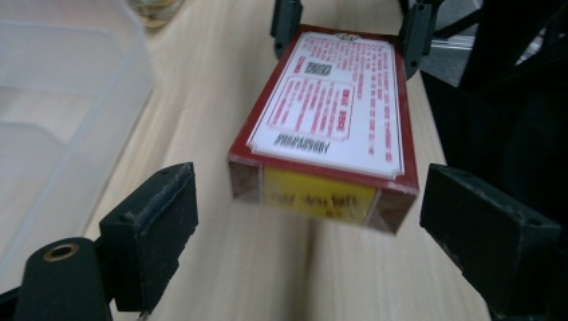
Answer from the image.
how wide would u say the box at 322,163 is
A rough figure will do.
0.06 metres
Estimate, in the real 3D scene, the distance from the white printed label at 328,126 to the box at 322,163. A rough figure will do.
0.02 metres
